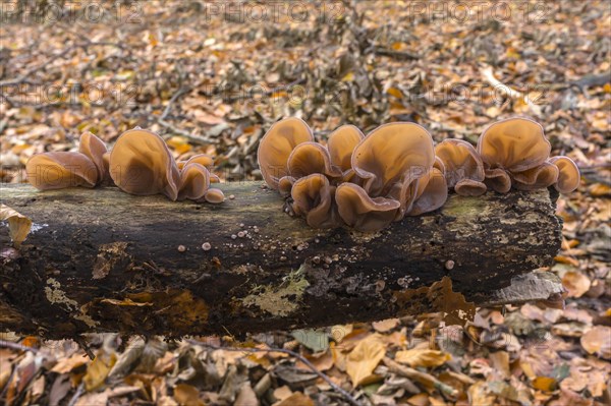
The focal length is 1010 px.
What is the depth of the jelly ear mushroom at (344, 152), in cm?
66.5
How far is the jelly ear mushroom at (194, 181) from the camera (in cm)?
66.1
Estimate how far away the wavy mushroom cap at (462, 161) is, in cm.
67.1
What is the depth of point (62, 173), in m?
0.67
